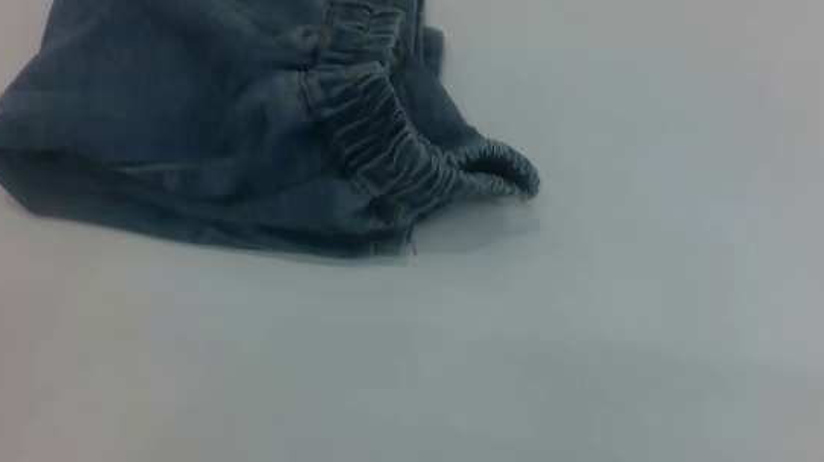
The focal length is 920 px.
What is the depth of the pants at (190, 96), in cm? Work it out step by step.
Real span ≈ 26.0 cm
Endpoints: (14, 80), (467, 123)
Span in the image = √((467 − 14)² + (123 − 80)²) = 455 px
Depth = focal length × real span ÷ span in the image = 920 × 26.0 ÷ 455 = 52.6 cm
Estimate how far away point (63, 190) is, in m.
0.518
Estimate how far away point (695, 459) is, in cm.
45.1
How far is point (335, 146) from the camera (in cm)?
47.2
